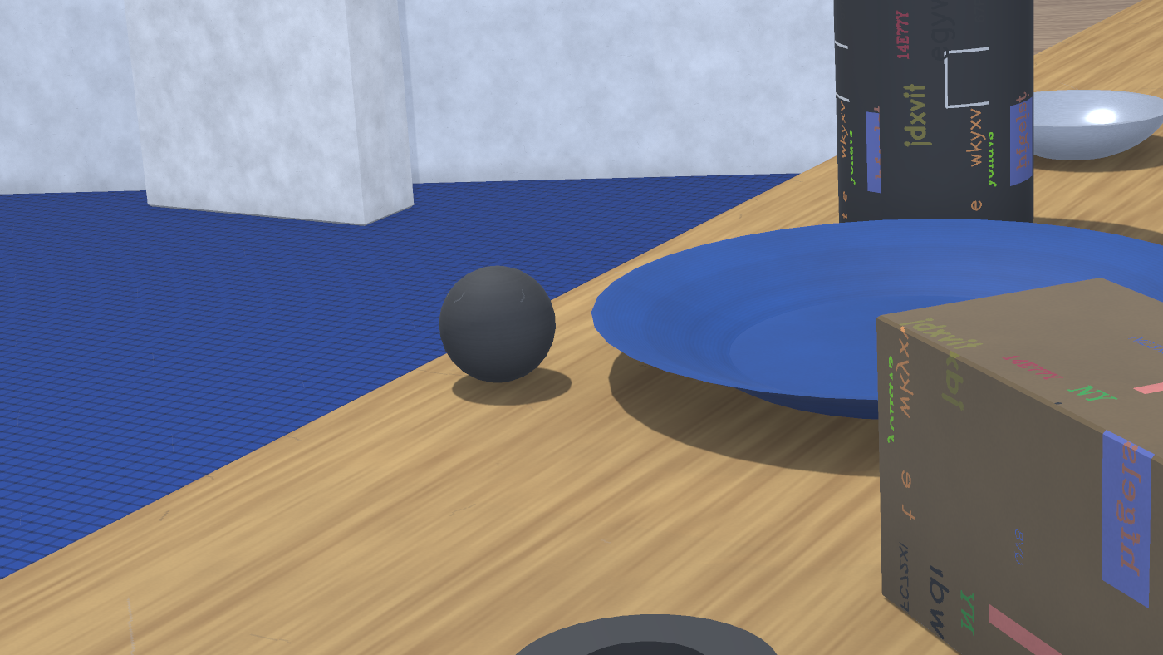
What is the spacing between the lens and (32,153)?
409.9 cm

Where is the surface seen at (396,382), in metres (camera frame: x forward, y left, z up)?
(0.761, 0.064, -0.019)

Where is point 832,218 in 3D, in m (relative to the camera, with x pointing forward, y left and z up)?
(0.948, -0.108, 0.047)

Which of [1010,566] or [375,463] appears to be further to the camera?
[375,463]

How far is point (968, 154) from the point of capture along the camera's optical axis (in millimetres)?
862

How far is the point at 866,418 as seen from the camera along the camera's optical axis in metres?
0.695

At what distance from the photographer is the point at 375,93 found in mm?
3702

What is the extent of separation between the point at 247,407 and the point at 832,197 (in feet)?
6.273

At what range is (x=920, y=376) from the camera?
1.724 feet

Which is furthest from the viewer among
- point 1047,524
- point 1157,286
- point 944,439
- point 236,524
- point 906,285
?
point 906,285

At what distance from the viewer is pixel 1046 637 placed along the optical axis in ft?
1.602

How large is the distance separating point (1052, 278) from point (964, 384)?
308 millimetres

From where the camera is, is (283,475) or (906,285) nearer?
(283,475)

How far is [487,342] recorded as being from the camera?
2.403 ft

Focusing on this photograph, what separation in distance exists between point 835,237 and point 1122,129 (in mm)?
224

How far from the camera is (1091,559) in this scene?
465 mm

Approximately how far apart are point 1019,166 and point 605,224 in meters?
2.758
